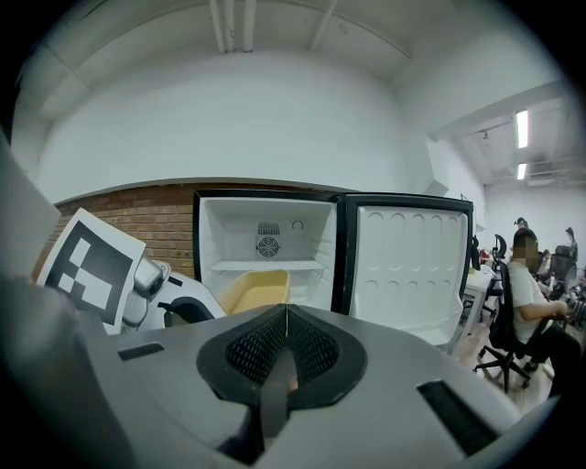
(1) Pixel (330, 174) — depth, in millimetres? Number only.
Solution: 856
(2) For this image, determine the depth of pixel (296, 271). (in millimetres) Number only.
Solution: 597
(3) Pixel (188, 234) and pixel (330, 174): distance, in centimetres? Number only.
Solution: 101.7
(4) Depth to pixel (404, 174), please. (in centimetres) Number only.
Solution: 102.3
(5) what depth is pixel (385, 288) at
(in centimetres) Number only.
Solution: 32.6
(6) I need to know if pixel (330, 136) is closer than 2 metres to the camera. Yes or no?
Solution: Yes
